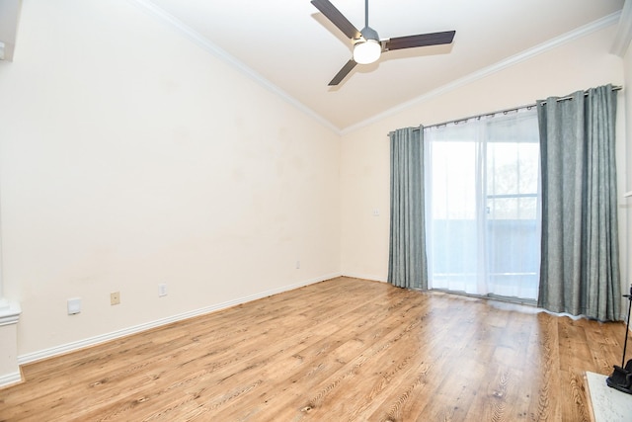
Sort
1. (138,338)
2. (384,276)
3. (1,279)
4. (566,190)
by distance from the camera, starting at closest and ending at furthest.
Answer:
(1,279) → (138,338) → (566,190) → (384,276)

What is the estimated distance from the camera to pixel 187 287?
2.94 m

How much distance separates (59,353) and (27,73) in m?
2.07

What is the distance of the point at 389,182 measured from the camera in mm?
4480

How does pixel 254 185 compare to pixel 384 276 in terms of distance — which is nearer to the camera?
pixel 254 185

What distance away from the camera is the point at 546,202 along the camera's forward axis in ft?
10.2

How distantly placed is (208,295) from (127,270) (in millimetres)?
867

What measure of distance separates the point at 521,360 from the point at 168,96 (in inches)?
148

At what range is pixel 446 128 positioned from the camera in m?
3.88

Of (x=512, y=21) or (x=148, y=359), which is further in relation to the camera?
(x=512, y=21)

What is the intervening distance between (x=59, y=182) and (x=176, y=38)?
5.80 feet

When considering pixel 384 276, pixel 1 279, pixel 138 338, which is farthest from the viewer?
pixel 384 276

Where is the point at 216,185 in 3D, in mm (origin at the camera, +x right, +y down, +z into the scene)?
(-1112, -288, 3207)

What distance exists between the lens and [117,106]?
8.15ft

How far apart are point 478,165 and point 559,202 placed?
90 centimetres

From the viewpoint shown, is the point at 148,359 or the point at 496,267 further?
the point at 496,267

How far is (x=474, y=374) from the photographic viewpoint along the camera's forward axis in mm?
1886

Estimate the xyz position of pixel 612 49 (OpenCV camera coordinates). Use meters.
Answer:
(2.90, -1.57, 2.80)

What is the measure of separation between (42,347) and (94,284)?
506 mm

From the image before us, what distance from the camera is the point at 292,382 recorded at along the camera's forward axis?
179 cm

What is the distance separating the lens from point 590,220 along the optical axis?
9.26 ft

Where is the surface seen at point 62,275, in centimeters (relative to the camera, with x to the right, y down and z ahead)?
(-194, 49, 220)

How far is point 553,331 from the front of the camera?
101 inches
